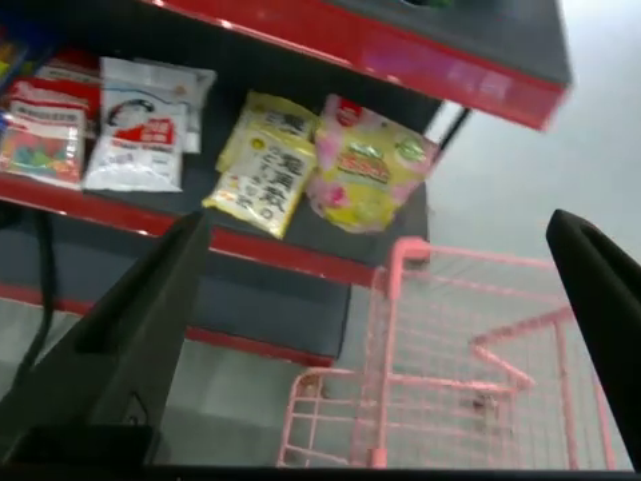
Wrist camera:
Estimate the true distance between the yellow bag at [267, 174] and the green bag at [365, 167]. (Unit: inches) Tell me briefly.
~6.9in
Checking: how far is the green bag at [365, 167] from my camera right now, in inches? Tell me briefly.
Close to 25.3in.
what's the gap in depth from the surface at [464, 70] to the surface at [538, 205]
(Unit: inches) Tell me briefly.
47.7in, approximately.
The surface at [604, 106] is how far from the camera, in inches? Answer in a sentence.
It's roughly 75.2in from the lens.
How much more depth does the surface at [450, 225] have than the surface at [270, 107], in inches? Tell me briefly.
Around 26.1in, I think.
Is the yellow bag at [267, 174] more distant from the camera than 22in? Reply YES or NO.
YES
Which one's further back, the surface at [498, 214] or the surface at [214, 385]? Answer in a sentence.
The more distant is the surface at [498, 214].
